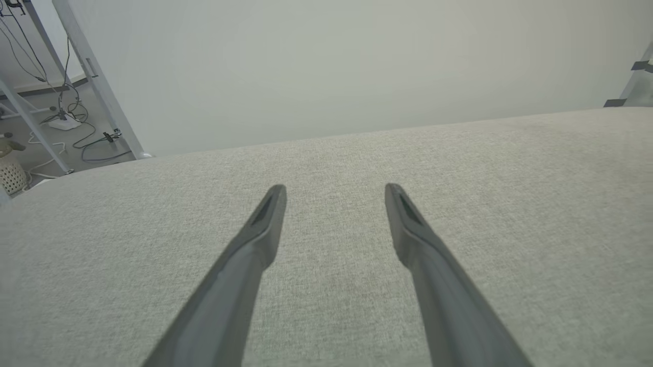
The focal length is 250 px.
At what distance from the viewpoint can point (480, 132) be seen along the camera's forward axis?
1.068ft

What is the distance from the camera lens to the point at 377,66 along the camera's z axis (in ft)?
1.637

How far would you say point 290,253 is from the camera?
0.174 metres

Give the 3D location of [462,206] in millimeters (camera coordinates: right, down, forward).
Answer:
(111, 26, 202)

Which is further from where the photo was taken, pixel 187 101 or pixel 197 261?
pixel 187 101

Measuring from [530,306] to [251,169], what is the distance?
25.1cm

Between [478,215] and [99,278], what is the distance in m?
0.283

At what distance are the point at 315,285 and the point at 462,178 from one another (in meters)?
0.169

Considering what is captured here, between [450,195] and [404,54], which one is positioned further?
[404,54]

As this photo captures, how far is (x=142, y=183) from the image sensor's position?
0.266m

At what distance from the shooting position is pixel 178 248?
18.4 centimetres

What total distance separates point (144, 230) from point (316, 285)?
0.504ft

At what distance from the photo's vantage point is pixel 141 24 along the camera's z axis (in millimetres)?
427

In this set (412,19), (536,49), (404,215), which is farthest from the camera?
(536,49)

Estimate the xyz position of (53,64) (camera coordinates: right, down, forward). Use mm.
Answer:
(-2174, -878, 1848)

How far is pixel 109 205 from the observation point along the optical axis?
0.238 metres

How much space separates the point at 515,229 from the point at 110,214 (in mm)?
341

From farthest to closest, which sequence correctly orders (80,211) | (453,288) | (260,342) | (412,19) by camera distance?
1. (412,19)
2. (80,211)
3. (260,342)
4. (453,288)

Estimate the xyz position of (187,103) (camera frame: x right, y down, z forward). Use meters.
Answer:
(-0.292, -0.150, 0.518)

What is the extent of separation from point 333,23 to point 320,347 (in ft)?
1.601

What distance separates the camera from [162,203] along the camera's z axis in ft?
0.758

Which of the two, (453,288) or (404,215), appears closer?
(453,288)

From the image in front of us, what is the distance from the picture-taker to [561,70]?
0.532m
